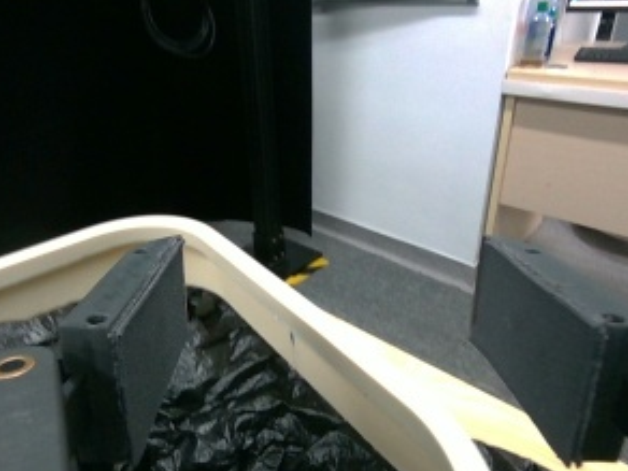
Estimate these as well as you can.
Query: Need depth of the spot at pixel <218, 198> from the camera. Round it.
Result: Approx. 179 cm.
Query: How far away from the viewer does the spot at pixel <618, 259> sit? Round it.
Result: Approx. 176 cm.
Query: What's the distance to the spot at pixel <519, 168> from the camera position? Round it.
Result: Approx. 145 cm.
